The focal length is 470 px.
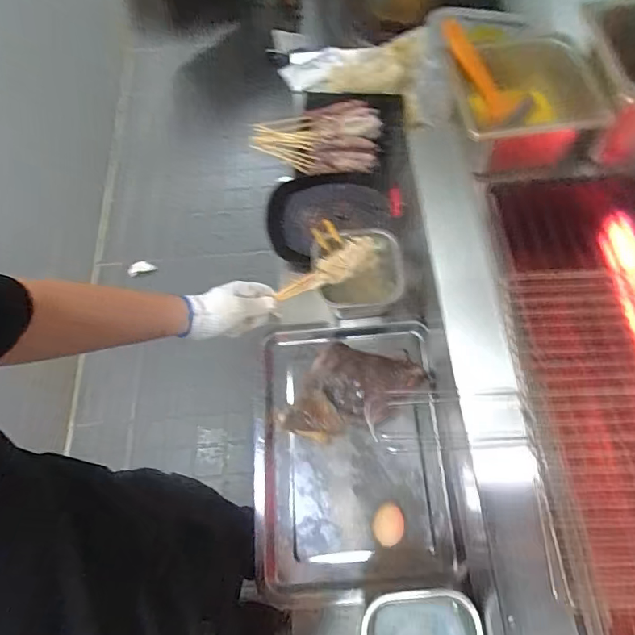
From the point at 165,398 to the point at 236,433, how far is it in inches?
9.92

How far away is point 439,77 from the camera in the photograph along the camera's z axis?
832 millimetres

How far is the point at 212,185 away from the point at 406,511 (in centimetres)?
152.3

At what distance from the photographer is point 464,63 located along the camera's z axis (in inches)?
23.00

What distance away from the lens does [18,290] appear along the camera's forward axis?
41.7 centimetres

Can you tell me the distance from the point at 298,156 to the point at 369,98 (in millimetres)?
210

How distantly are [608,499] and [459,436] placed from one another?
237 millimetres

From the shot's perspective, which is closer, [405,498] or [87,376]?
[405,498]

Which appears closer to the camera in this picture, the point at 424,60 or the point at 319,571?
the point at 319,571

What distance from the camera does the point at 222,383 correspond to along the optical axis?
4.971 feet

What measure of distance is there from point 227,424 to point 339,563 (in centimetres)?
90.7

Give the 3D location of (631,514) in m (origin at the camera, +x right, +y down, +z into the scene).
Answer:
(0.285, 0.179, 0.417)

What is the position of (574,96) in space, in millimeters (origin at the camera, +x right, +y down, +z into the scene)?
(375, -322, 658)

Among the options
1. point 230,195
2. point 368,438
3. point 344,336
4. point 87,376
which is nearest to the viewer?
point 368,438

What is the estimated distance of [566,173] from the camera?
588 mm

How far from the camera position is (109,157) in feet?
6.781

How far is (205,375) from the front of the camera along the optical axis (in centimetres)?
152.2

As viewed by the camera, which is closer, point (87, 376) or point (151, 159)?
point (87, 376)

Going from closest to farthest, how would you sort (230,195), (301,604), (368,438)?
(301,604)
(368,438)
(230,195)

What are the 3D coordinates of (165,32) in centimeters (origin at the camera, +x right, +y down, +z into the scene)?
(-72.4, -136.6, 226.4)

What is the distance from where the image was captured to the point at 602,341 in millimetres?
481

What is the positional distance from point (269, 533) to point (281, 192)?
1.796 ft

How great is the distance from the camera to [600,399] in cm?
45.8
